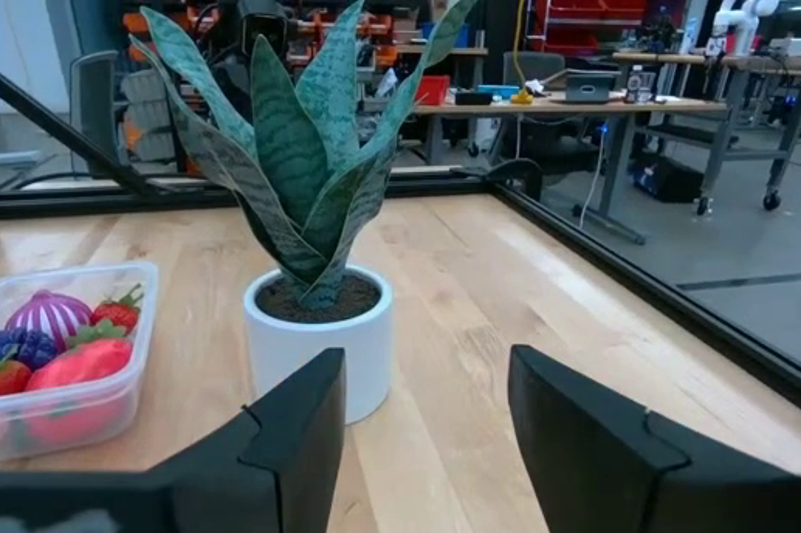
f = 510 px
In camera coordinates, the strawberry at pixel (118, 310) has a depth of 0.367 metres.
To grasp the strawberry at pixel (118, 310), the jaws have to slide left.
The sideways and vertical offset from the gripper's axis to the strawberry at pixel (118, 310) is 0.201 metres to the left and 0.093 metres down.
